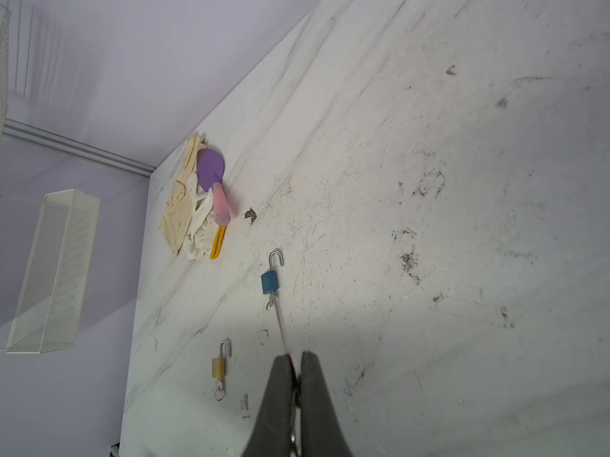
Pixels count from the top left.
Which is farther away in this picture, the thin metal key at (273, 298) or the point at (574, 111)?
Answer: The thin metal key at (273, 298)
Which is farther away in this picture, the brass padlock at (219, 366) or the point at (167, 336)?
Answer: The point at (167, 336)
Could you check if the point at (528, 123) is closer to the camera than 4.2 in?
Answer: No
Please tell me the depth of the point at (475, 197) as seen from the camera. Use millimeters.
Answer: 213 mm
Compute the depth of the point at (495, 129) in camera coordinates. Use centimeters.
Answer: 21.1 cm
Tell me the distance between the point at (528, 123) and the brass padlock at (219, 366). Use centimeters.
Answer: 44.2 cm
